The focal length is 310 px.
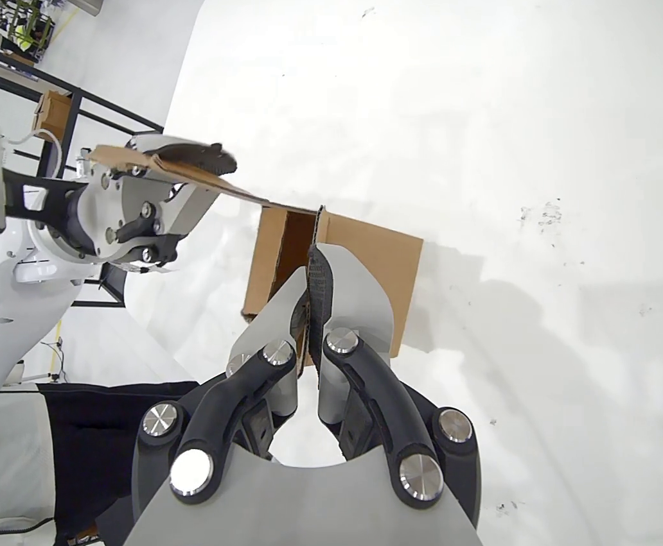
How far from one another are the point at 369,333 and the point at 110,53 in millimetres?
3805

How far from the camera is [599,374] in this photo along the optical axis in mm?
178

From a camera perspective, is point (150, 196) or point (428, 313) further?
point (428, 313)

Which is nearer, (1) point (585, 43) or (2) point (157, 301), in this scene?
(1) point (585, 43)

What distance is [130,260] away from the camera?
0.672 feet

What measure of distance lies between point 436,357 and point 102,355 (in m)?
2.457

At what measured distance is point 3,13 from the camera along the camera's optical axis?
9.224ft

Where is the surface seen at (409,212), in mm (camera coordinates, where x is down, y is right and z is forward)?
(-47, 60, 257)

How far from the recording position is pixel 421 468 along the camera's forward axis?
5.9 centimetres

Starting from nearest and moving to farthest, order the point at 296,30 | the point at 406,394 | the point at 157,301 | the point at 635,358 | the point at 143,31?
1. the point at 406,394
2. the point at 635,358
3. the point at 296,30
4. the point at 157,301
5. the point at 143,31

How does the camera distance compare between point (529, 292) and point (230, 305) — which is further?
point (230, 305)

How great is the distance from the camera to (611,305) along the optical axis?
0.178 metres

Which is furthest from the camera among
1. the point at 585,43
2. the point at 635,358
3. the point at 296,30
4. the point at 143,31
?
the point at 143,31

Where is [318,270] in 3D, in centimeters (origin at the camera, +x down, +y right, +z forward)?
(0.0, -0.6, 11.1)

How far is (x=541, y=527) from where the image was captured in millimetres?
185

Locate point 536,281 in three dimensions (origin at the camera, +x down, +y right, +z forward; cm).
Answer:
(0.7, 13.1, 20.2)

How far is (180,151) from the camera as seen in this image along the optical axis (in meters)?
0.164

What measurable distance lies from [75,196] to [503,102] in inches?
12.59

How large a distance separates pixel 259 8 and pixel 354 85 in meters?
0.239

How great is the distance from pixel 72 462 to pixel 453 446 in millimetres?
852

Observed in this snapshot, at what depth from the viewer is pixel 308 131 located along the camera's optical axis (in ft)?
1.085

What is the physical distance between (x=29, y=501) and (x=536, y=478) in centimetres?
82.8

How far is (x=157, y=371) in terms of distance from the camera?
160.6 cm
